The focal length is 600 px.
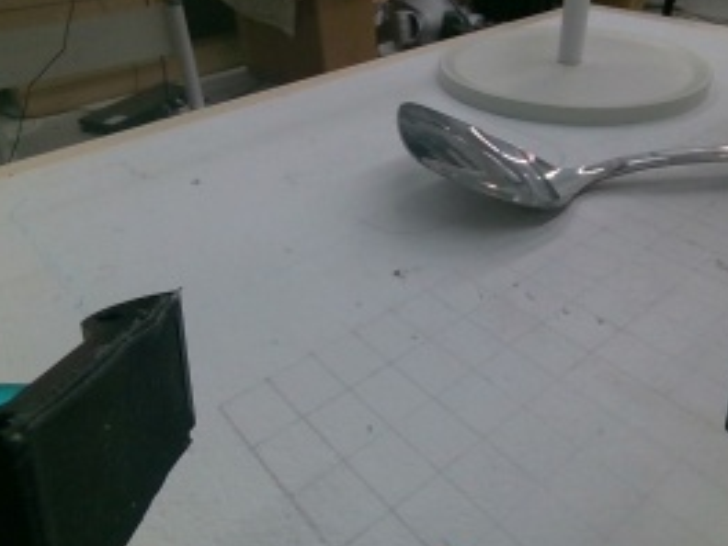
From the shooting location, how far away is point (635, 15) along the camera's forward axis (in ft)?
2.073

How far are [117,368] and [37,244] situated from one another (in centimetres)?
27.5

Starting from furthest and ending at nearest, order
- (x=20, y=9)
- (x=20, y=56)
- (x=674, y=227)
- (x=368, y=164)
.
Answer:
(x=20, y=9) > (x=20, y=56) > (x=368, y=164) > (x=674, y=227)

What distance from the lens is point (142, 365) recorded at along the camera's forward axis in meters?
0.081

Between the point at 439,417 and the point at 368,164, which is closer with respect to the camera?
the point at 439,417

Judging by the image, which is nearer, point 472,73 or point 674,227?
point 674,227

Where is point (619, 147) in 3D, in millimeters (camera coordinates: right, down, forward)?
(158, -78, 363)

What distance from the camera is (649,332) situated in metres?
0.227

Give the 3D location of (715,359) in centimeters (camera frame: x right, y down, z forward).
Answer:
(13.0, 3.2, 21.3)

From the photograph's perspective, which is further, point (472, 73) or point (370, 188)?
point (472, 73)

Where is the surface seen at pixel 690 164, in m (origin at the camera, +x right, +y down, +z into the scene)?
(0.184, -0.061, 0.327)

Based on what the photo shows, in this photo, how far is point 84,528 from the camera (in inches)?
2.65

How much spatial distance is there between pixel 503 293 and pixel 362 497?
0.113m

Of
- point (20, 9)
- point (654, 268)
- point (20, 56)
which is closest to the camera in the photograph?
point (654, 268)

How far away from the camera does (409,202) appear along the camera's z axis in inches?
12.74

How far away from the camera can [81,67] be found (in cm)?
176.6

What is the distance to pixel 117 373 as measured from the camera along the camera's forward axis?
0.245 ft

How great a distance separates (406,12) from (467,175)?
232.7 cm

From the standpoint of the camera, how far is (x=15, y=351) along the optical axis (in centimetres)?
24.6

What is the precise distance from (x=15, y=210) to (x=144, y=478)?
316 millimetres

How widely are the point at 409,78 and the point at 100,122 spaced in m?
1.909

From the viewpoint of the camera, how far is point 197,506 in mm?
181

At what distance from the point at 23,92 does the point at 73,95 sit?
175 mm
